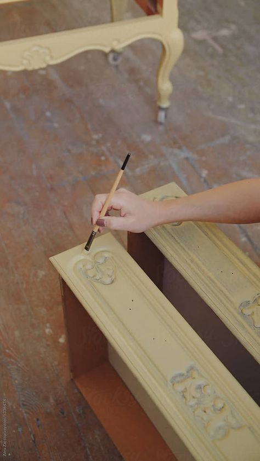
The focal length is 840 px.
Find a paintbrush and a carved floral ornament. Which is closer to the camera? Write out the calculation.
Paintbrush: at (107, 202), depth ≈ 132.8 cm
Carved floral ornament: at (205, 403), depth ≈ 117.8 cm
Depths: 117.8 < 132.8
Answer: carved floral ornament
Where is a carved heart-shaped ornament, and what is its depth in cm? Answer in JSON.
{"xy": [97, 268], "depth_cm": 131.5}
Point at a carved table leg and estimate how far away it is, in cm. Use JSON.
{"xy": [165, 69], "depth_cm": 200.0}
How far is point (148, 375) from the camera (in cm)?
119.9
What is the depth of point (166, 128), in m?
2.11
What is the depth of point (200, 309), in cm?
139.7
